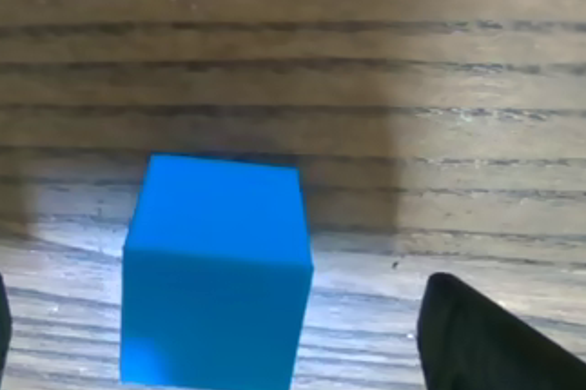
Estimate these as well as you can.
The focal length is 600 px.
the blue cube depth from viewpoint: 81 mm
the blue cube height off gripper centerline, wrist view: up: 18 mm
